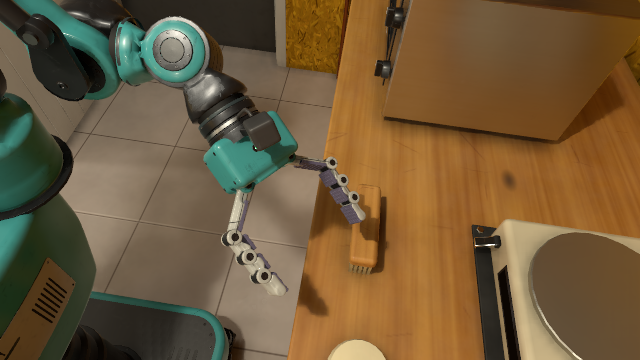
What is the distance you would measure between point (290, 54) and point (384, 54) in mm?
1392

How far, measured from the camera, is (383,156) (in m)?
0.709

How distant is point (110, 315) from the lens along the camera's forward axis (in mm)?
1157

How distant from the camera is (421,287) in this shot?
56.7 cm

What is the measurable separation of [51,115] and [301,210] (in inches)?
45.01

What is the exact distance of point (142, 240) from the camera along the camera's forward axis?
1566 mm

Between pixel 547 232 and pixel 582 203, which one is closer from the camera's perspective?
pixel 547 232

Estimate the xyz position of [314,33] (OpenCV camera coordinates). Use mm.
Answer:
(-28, -756, 2061)

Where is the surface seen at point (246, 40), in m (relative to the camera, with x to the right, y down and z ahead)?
(-0.421, -0.799, 2.290)

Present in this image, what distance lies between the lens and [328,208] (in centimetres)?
63.7

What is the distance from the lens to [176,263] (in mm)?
1517

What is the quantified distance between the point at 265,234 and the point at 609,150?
1185 millimetres

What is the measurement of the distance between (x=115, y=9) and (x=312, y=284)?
40.6cm

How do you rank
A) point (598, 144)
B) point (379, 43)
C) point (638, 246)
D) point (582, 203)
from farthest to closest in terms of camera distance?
point (379, 43), point (598, 144), point (582, 203), point (638, 246)

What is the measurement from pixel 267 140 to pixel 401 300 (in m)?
0.330

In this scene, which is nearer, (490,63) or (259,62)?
(490,63)

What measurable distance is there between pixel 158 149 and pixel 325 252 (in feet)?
4.866

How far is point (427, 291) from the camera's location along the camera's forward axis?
564mm

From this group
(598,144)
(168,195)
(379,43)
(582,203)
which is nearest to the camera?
(582,203)

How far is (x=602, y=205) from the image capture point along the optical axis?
2.209 feet

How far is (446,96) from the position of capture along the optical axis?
2.257ft

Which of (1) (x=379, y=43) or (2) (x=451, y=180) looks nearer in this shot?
(2) (x=451, y=180)

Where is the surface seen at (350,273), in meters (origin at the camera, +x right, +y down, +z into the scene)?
(0.044, 0.134, 0.573)
